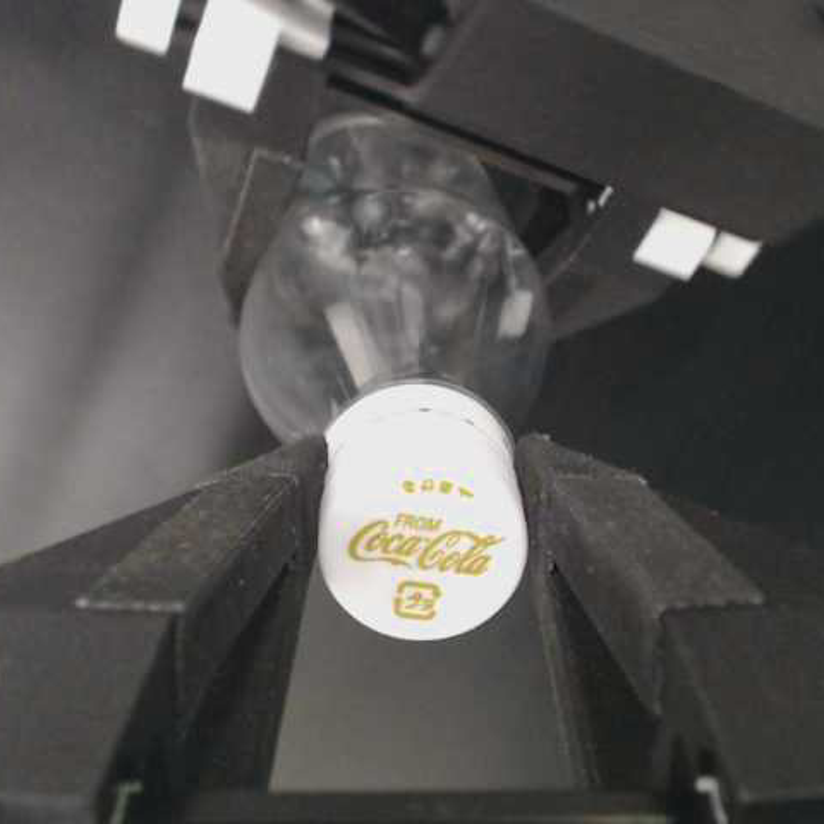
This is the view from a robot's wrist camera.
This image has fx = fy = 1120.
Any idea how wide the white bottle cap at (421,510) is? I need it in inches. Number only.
1.2
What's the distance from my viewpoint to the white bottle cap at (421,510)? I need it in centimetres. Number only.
16.4
